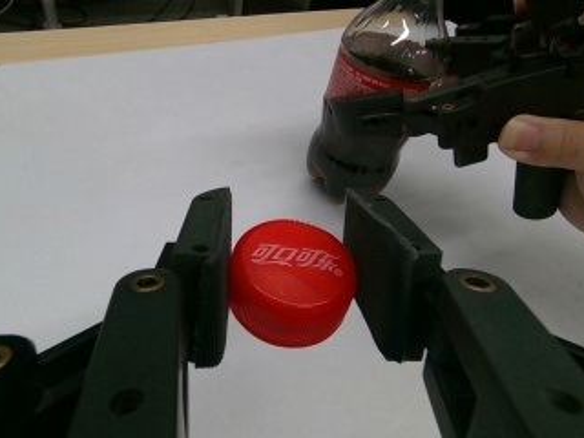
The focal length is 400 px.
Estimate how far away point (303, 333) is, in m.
0.089
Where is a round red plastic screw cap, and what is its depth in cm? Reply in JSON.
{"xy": [292, 280], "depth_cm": 9.2}
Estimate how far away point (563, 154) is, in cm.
18.0
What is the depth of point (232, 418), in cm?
19.4
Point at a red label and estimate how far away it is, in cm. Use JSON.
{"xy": [349, 79], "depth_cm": 23.2}
